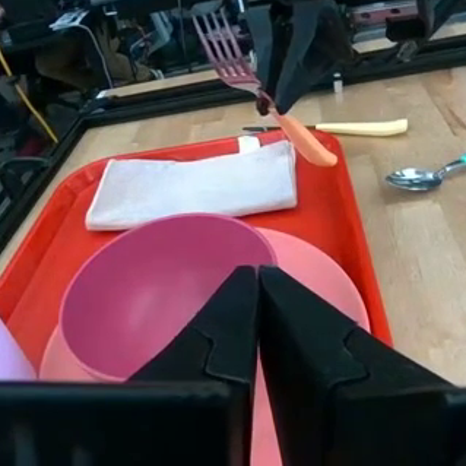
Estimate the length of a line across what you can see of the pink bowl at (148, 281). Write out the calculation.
Real size: about 14.8 cm
Opposite edges: (68, 349), (234, 219)
Size in the image = sqrt((234 - 68)^2 + (349 - 219)^2) = 211 px
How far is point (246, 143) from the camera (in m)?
0.59
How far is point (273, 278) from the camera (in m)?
0.10
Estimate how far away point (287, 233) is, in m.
0.46
